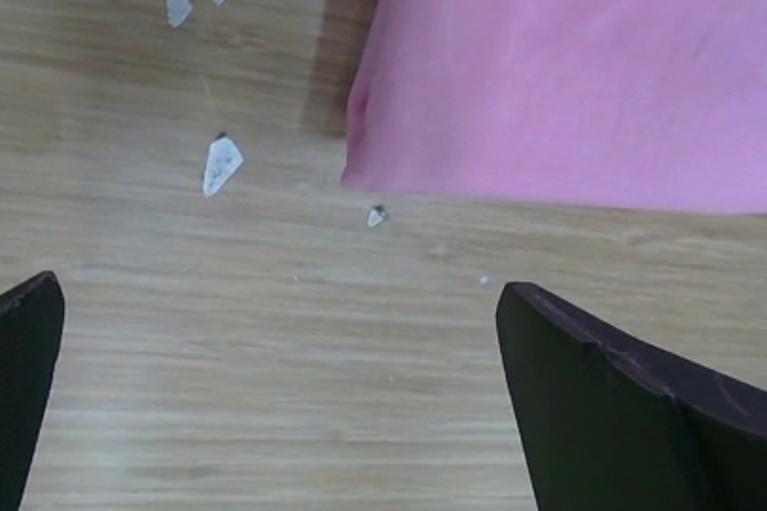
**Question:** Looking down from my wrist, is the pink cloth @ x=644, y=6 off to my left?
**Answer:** Nope

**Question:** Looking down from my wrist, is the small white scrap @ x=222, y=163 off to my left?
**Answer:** Yep

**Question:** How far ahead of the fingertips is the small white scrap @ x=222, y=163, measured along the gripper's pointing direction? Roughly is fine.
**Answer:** 5cm

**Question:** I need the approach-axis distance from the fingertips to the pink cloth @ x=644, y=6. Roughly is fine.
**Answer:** 6cm

